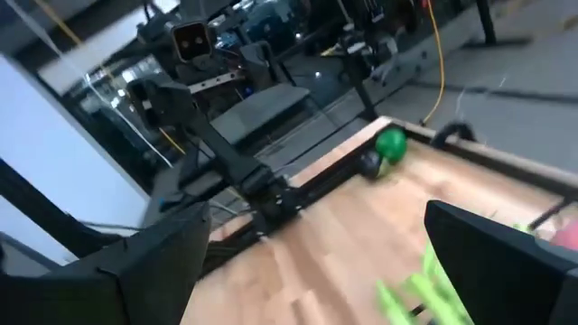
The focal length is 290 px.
The green ball located at column 392, row 141 is roughly 66 millimeters across.
